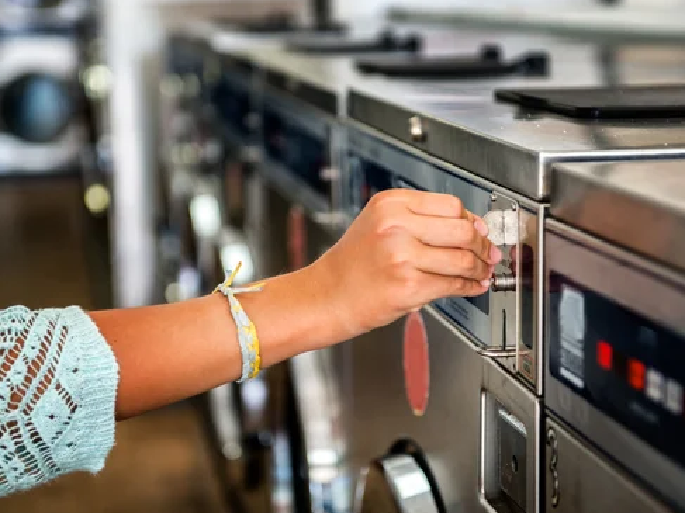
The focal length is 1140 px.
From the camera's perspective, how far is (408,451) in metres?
1.24

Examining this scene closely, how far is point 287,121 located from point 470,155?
1006 millimetres

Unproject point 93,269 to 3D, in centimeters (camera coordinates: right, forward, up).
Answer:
(-102, 467, -5)

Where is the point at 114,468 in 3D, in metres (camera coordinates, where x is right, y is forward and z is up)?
(-0.59, 2.95, -0.55)

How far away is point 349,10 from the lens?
3.86 meters

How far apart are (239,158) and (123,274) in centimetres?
158

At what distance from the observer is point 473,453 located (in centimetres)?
102

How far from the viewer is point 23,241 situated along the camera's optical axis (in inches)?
210

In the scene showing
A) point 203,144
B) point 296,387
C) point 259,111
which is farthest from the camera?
point 203,144

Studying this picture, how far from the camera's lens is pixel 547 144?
0.86 m

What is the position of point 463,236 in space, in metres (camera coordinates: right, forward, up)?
(0.09, 0.85, 0.01)

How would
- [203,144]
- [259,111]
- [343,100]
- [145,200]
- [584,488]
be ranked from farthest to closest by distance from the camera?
[145,200], [203,144], [259,111], [343,100], [584,488]

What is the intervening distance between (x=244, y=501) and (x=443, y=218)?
5.95 ft

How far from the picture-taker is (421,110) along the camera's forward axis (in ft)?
3.73

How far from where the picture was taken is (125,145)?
13.0 feet

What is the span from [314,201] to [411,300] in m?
0.87

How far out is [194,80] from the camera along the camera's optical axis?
129 inches

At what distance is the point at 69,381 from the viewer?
0.90 metres

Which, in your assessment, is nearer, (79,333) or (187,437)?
(79,333)

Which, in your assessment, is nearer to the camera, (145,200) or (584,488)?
(584,488)

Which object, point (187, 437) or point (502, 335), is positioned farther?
point (187, 437)

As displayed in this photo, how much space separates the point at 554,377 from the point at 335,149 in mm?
796

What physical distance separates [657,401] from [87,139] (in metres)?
4.36
